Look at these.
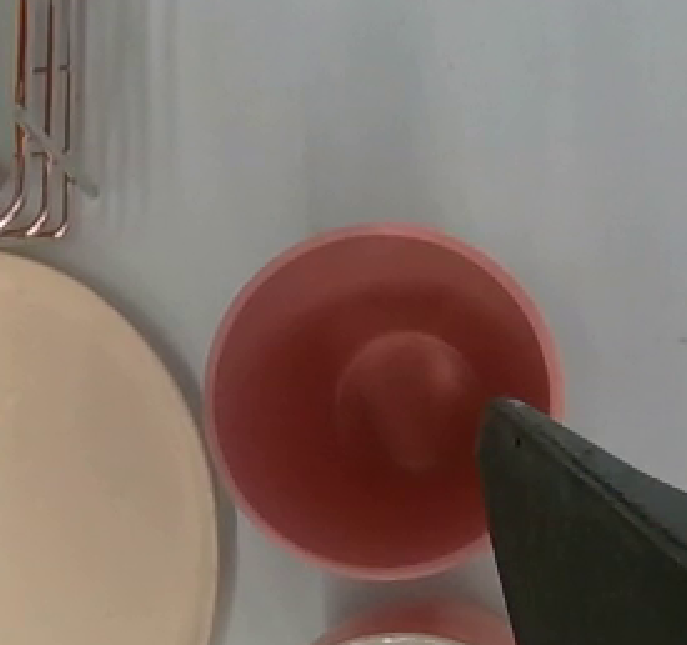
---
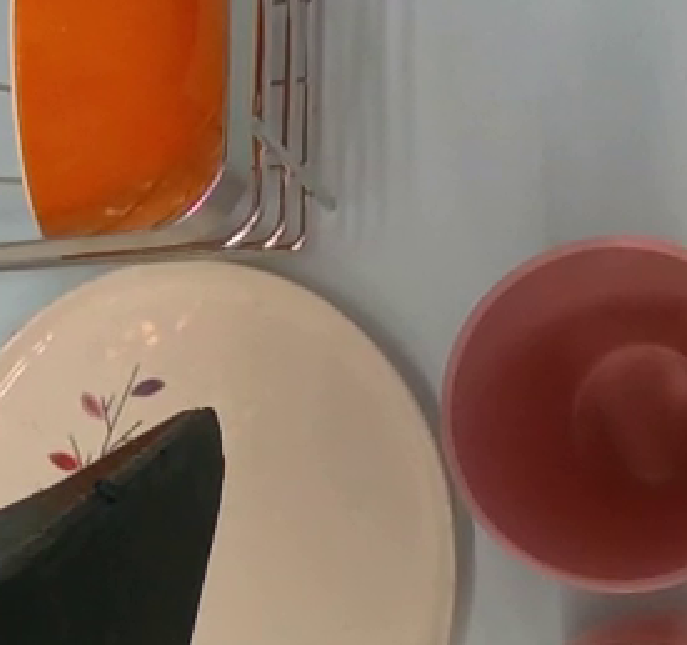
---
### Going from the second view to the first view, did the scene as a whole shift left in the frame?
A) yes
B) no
A

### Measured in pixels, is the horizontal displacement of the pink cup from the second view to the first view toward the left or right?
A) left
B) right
A

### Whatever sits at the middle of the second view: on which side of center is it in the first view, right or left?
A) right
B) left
B

